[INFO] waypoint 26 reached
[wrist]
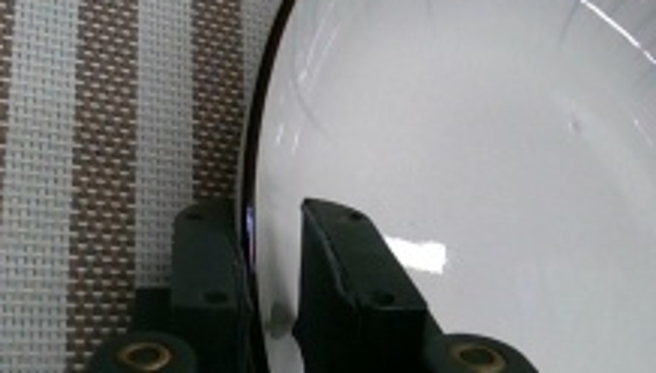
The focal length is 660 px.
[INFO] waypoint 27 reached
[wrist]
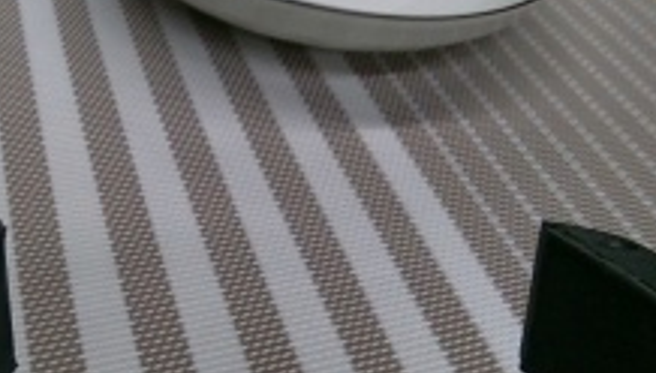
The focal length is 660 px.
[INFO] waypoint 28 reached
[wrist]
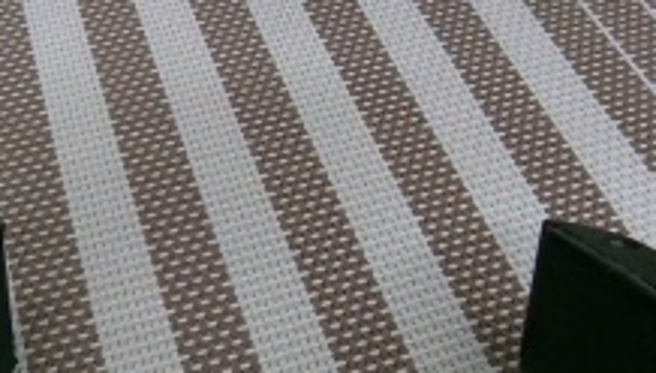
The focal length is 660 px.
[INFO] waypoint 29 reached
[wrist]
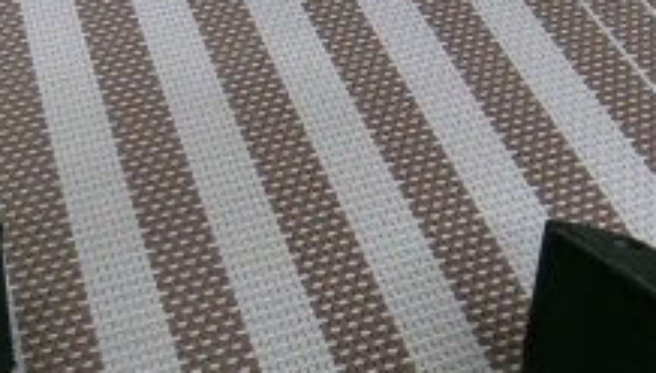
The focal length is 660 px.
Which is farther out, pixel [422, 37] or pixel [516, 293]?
pixel [422, 37]
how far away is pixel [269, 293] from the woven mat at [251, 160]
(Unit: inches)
1.0 in
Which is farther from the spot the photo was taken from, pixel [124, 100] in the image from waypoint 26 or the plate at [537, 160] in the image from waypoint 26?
the plate at [537, 160] in the image from waypoint 26
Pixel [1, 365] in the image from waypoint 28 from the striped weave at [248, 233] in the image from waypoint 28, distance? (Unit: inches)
1.7 in
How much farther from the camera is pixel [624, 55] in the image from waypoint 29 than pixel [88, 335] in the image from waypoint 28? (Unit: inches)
1.9 in
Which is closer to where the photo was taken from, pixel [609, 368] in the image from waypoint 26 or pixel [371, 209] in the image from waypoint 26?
pixel [371, 209] in the image from waypoint 26
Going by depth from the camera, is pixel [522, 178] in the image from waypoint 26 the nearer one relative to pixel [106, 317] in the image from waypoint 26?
no
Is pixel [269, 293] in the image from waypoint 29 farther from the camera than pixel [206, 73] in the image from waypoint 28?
no
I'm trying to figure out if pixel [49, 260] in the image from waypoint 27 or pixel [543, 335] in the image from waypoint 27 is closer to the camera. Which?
pixel [543, 335] in the image from waypoint 27
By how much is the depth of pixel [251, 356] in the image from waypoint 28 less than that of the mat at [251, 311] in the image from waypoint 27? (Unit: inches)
2.0 in
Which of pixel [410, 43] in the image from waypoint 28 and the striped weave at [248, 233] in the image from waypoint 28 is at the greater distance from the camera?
pixel [410, 43] in the image from waypoint 28
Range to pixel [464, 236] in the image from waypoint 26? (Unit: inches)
5.7 in
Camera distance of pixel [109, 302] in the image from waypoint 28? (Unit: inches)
3.9 in
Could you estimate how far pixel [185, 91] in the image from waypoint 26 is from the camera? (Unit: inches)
4.8 in
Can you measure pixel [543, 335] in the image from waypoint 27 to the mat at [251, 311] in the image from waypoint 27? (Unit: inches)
2.9 in
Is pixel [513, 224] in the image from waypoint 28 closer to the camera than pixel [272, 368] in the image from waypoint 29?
no
